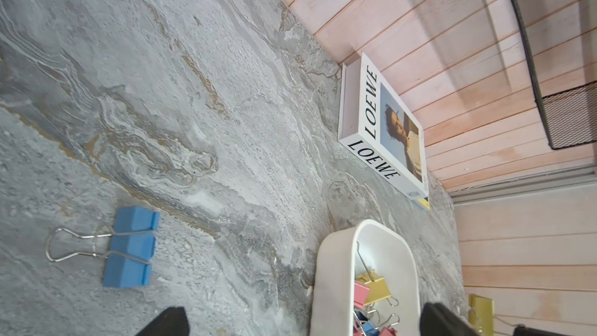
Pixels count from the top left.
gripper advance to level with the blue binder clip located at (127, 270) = 6.1 cm
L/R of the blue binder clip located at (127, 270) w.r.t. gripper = Left
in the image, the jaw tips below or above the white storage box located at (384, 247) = Below
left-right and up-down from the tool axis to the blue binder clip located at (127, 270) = 11.8 cm to the left and 4.5 cm down
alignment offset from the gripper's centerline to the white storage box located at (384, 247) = 11.5 cm to the right and 16.8 cm down
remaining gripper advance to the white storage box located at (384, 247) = 21.5 cm
